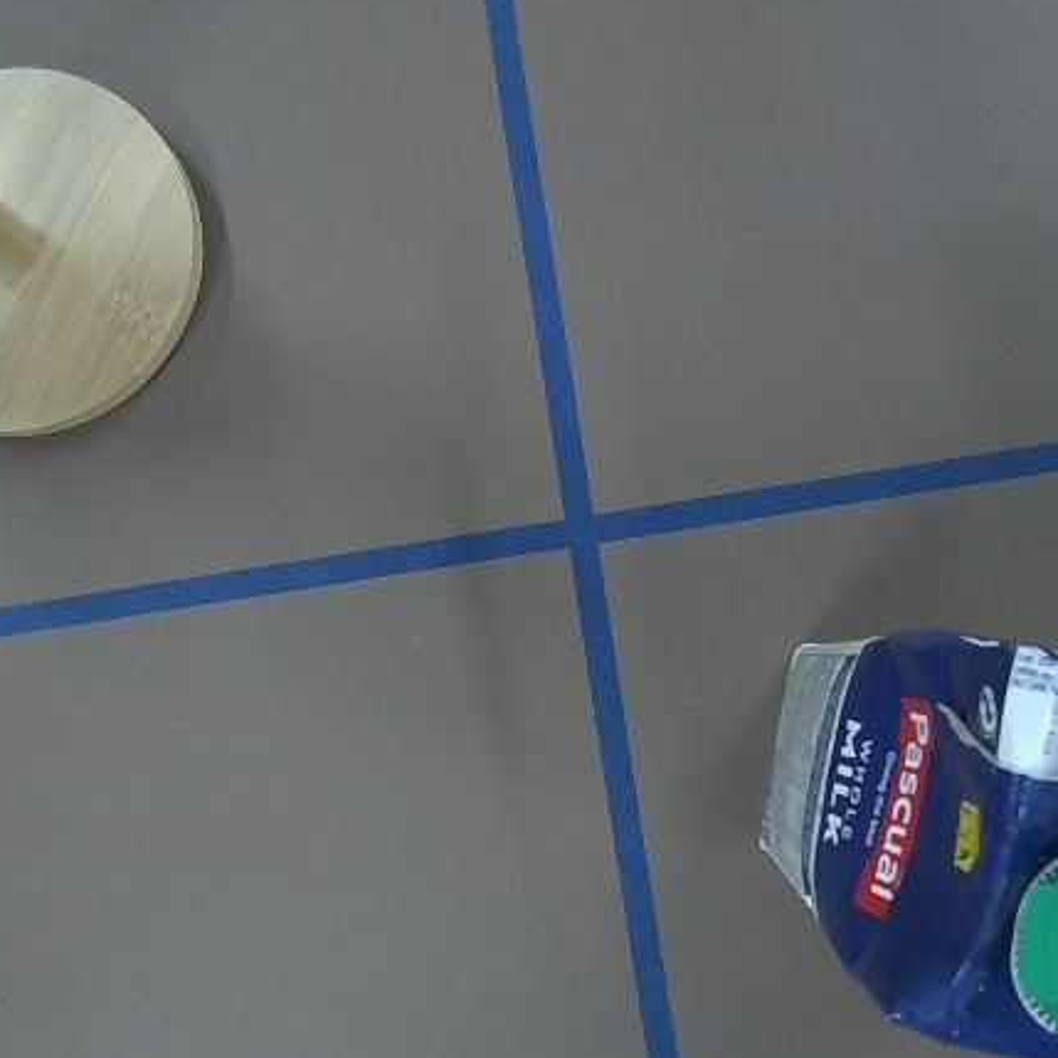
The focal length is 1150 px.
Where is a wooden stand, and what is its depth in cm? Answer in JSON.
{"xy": [30, 287], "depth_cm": 39.2}
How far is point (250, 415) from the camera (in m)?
0.401
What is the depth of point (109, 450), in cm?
40.1
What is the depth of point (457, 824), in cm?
39.0
